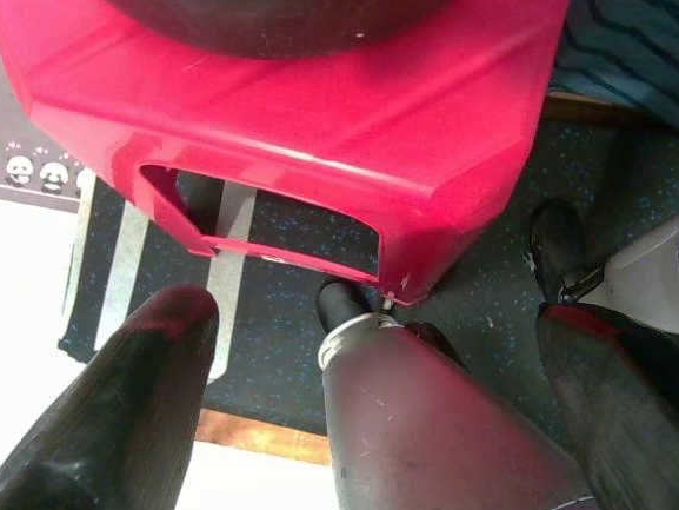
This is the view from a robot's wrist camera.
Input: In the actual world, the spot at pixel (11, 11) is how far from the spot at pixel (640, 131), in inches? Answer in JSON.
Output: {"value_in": 27.4}
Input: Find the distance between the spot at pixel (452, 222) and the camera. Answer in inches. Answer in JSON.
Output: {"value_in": 8.9}
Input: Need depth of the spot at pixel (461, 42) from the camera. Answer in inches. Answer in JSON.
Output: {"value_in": 8.0}
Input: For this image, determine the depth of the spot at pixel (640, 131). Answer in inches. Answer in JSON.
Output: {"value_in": 25.1}
